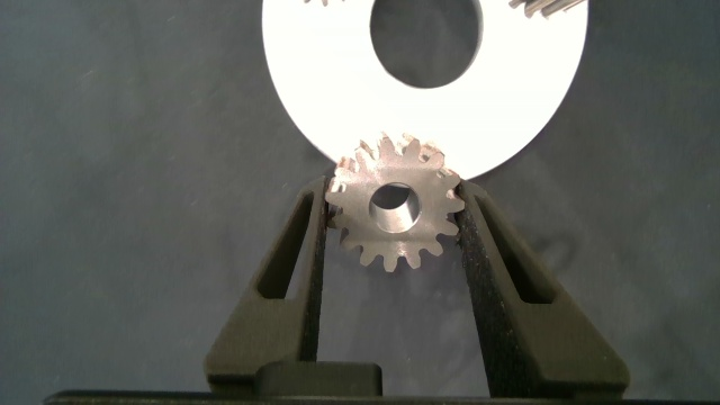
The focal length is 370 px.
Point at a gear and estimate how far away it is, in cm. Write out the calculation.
Location: (396, 226)
Opposite edges: (343, 245), (444, 162)
Apparent size = √((444 − 343)² + (245 − 162)²) = 131 px
Actual size ≈ 4.0 cm
Distance = focal length × actual size ÷ apparent size = 370 × 4.0 ÷ 131 = 11.3 cm
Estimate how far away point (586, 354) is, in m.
0.066
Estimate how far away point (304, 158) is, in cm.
17.4
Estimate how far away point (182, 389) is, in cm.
20.3
